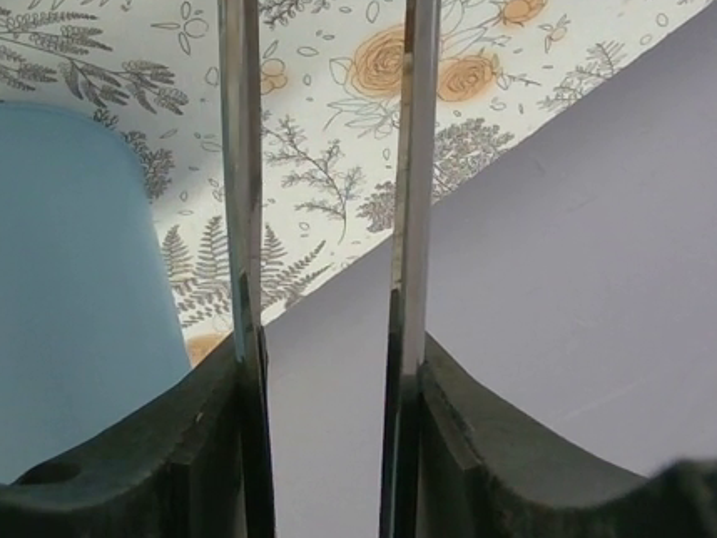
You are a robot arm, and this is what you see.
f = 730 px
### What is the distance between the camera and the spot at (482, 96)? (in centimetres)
Approximately 32.8 centimetres

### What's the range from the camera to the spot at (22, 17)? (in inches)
Approximately 8.3 inches

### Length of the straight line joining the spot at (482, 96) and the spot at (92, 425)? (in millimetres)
Approximately 220 millimetres

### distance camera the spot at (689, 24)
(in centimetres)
Approximately 34.6 centimetres

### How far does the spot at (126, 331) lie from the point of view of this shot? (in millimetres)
Approximately 225 millimetres

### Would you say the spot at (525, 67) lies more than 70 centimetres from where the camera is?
Nope

